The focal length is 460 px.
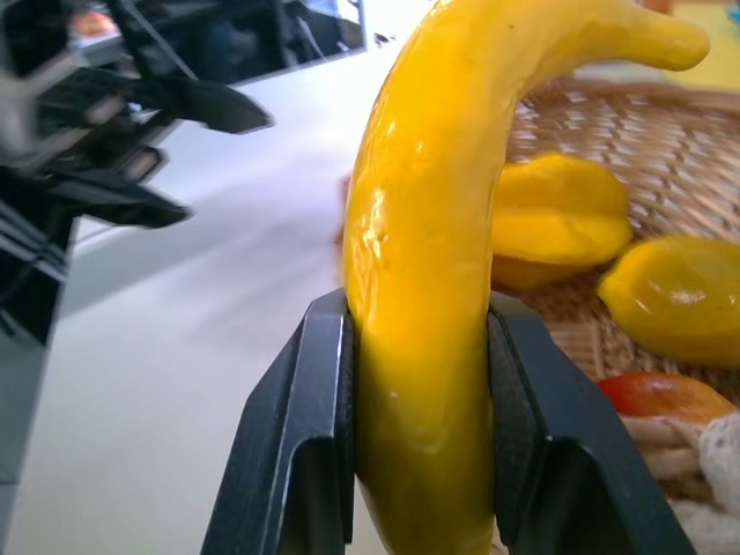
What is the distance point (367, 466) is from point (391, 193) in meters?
0.05

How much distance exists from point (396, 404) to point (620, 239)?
0.662 feet

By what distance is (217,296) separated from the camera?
0.31 meters

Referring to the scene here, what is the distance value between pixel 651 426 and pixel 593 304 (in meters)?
0.12

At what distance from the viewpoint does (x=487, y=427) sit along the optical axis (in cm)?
7.3

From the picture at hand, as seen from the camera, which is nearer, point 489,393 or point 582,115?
point 489,393

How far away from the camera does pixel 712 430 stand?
0.10 m

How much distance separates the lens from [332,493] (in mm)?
62

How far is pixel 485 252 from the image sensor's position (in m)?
0.08

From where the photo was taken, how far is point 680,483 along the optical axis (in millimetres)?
107

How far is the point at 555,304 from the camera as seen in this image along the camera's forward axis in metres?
0.24

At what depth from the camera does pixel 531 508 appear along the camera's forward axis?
0.06 metres

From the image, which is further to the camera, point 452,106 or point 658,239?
point 658,239

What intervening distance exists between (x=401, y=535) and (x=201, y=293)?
0.27 metres

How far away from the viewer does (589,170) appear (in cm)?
21.6

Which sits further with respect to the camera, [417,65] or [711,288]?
[711,288]

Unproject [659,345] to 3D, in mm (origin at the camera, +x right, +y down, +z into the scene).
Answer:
(132, 31, 201)

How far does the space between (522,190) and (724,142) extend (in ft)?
0.29

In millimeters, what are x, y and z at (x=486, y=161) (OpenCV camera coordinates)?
(23, -21, 84)

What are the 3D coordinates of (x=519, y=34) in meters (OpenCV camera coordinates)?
(0.031, -0.048, 0.089)

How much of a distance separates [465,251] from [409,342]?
1.9 cm
